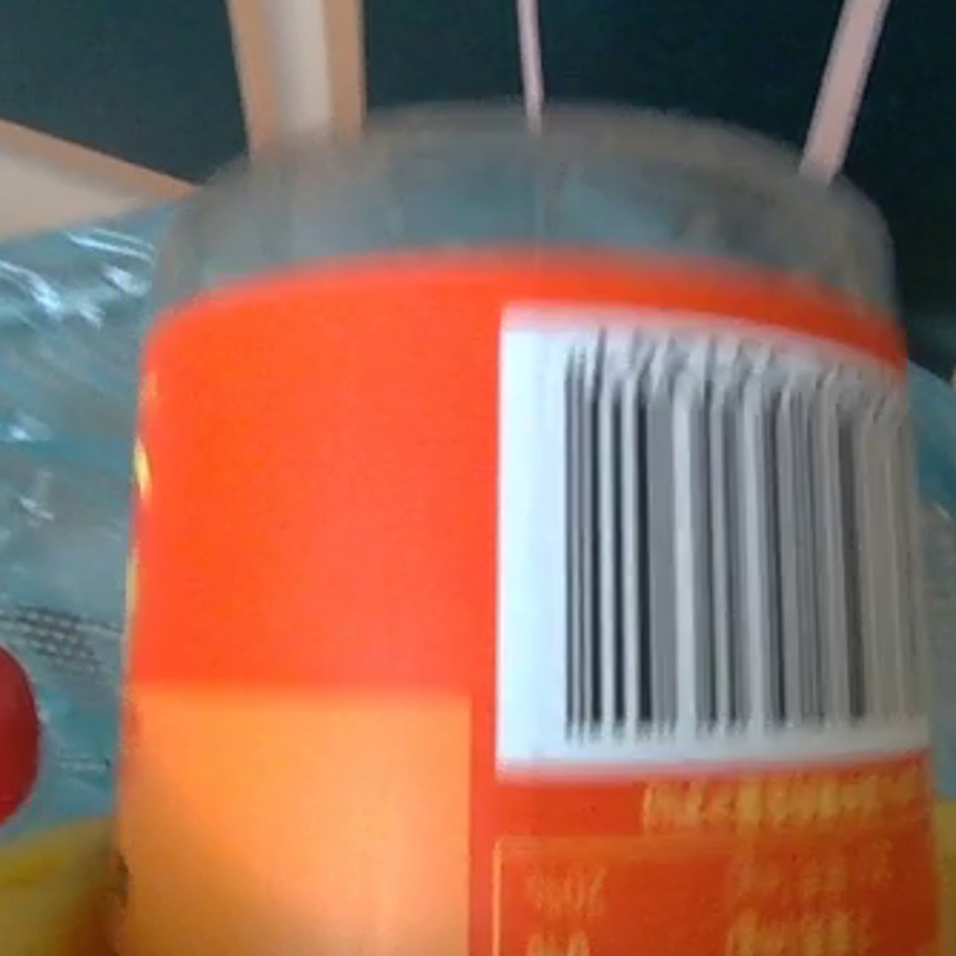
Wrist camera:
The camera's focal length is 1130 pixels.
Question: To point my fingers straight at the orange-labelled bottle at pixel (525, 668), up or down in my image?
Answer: Up.

